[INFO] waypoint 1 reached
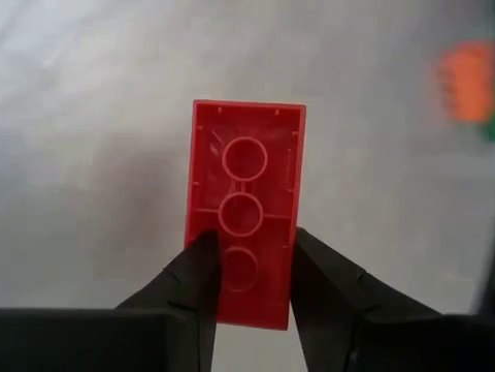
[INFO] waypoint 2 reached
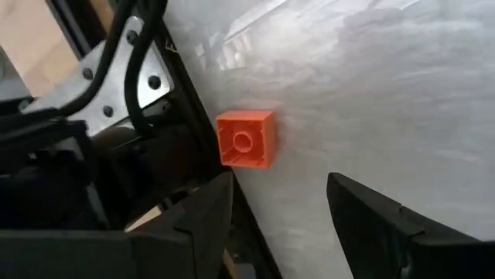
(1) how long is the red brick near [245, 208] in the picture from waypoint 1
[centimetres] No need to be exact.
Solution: 6 cm
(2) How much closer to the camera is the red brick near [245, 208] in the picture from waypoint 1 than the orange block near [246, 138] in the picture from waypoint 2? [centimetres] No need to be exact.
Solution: 7 cm
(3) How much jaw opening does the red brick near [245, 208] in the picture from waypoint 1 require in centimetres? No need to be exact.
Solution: 3 cm
